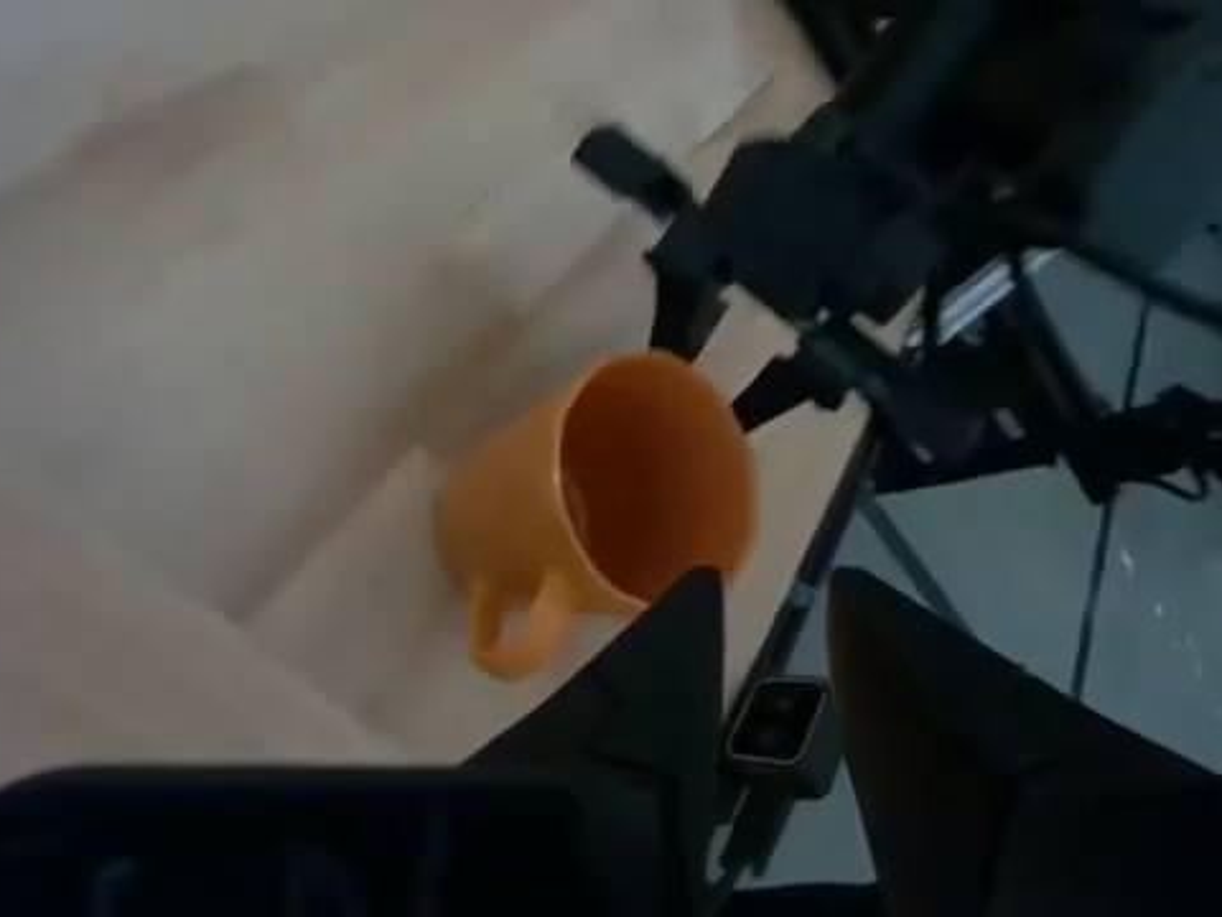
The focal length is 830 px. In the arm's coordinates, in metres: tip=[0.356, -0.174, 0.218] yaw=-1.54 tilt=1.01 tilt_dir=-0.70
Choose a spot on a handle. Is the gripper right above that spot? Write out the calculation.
Handle: at (543, 638)
Going straight down, the gripper lands at: (260, 686)
Offset right in the picture ≈ 0.071 m
Offset up in the picture ≈ 0.017 m
Picture right, in the arm's axes = (cos(yaw), sin(yaw)) = (cos(-1.54), sin(-1.54)) = (0.031, -1.000)
Picture up, in the arm's axes = (-sin(yaw), cos(yaw)) = (1.000, 0.031)
Move = offset right × picture right + offset up × picture up = 0.071 × (0.031, -1.000) + 0.017 × (1.000, 0.031) = (0.019, -0.070) m
New position = tip + move = (0.356, -0.174) + (0.019, -0.070) = (0.375, -0.244) m
Length of the move = √(0.019² + (-0.070)²) = 0.073 m
Lined up (within 0.02 m)? 0.073 ≥ 0.02, so no
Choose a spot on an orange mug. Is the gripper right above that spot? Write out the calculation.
Orange mug: at (599, 500)
Going straight down, the gripper lands at: (260, 686)
Offset right in the picture ≈ 0.131 m
Offset up in the picture ≈ 0.086 m
Picture right, in the arm's axes = (cos(yaw), sin(yaw)) = (cos(-1.54), sin(-1.54)) = (0.031, -1.000)
Picture up, in the arm's axes = (-sin(yaw), cos(yaw)) = (1.000, 0.031)
Move = offset right × picture right + offset up × picture up = 0.131 × (0.031, -1.000) + 0.086 × (1.000, 0.031) = (0.090, -0.128) m
New position = tip + move = (0.356, -0.174) + (0.090, -0.128) = (0.446, -0.302) m
Length of the move = √(0.090² + (-0.128)²) = 0.156 m
Lined up (within 0.02 m)? 0.156 ≥ 0.02, so no
